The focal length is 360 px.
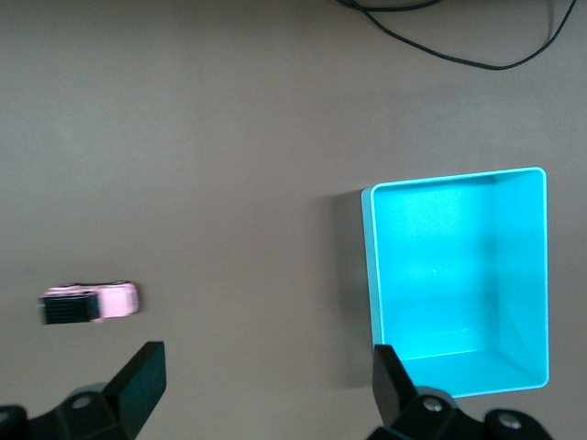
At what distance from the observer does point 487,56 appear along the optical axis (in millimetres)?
552

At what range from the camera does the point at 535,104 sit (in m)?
0.564

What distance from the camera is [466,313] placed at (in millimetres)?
601

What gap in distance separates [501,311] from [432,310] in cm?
11.9

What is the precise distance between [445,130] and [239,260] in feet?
1.276

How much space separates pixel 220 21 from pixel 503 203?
1.714 feet

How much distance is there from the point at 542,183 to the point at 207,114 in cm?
49.0

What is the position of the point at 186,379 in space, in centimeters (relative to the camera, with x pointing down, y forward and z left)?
(26.5, 59.3, 18.3)

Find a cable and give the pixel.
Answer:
[437, 53]

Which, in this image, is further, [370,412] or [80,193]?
[370,412]

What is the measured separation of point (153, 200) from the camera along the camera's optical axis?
1.822ft

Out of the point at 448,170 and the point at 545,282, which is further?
the point at 448,170

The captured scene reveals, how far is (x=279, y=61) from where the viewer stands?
21.21 inches

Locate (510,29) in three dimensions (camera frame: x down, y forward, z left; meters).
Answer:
(-0.300, 0.549, -0.335)

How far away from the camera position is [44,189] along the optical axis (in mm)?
546

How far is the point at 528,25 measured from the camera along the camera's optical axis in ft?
1.801

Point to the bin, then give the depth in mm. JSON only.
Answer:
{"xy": [372, 274], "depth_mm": 523}

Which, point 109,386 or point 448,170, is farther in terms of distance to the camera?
point 448,170

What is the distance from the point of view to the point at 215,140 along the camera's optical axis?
54.9 centimetres
